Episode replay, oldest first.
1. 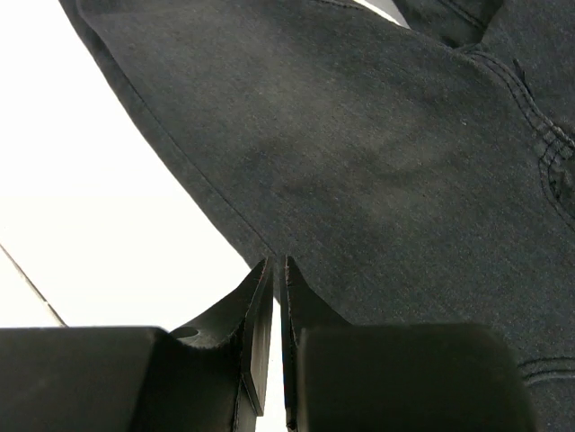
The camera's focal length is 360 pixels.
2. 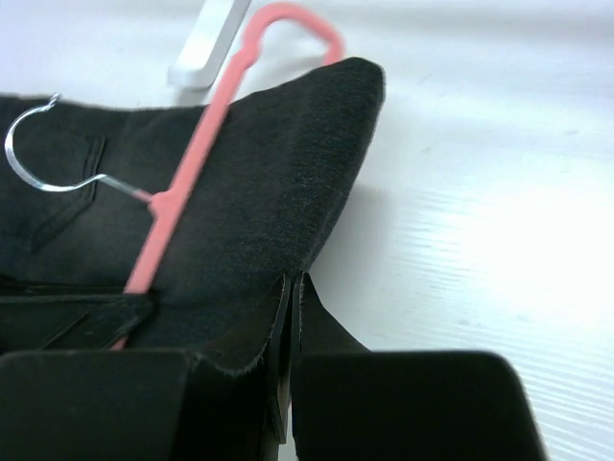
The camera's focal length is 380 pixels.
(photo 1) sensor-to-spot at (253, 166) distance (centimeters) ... 24
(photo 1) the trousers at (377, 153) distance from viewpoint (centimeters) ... 23
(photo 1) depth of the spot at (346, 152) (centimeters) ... 23
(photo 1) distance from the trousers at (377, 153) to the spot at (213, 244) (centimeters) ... 13
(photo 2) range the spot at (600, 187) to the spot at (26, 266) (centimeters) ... 40
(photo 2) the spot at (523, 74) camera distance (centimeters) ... 25
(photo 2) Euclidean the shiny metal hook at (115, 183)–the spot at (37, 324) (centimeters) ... 12
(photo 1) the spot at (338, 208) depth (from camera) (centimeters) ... 24
